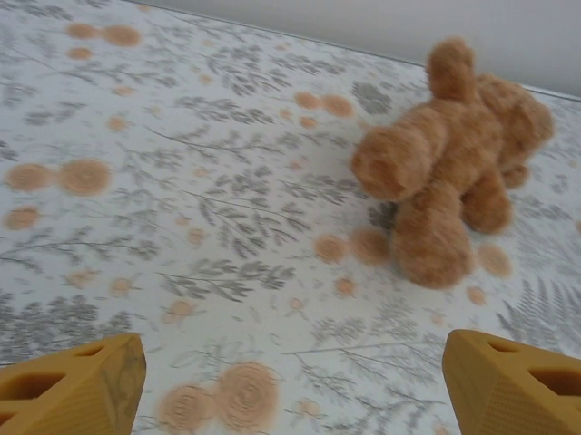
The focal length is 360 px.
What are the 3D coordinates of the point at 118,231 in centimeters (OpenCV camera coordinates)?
(-13.5, 1.1, 28.5)

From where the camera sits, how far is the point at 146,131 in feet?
1.132

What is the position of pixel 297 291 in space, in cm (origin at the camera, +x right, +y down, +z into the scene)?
(0.9, 6.2, 30.0)

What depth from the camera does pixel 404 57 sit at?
610 millimetres

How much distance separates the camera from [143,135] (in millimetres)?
342

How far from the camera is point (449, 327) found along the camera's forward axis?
1.053ft

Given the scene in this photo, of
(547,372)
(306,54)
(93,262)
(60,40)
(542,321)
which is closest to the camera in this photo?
(547,372)

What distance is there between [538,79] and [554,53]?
0.052 metres

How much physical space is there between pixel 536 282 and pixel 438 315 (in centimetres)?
14.2

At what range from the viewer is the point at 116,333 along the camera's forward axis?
0.247 meters

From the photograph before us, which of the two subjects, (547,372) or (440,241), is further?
(440,241)

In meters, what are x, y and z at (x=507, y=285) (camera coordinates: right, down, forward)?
(0.229, 0.070, 0.366)

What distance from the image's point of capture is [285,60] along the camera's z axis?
1.530 ft

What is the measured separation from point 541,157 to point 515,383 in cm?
56.8

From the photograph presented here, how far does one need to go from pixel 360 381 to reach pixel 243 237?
14.9 centimetres

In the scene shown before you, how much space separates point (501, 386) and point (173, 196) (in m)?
0.290

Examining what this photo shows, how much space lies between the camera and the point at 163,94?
1.235 feet

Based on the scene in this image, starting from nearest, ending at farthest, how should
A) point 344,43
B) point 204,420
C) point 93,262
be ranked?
point 204,420 < point 93,262 < point 344,43

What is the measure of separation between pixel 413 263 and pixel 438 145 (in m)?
0.110

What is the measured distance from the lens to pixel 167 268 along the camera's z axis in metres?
0.280

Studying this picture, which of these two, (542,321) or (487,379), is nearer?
(487,379)

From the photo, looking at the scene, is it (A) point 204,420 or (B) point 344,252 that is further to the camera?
(B) point 344,252

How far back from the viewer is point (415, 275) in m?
0.297
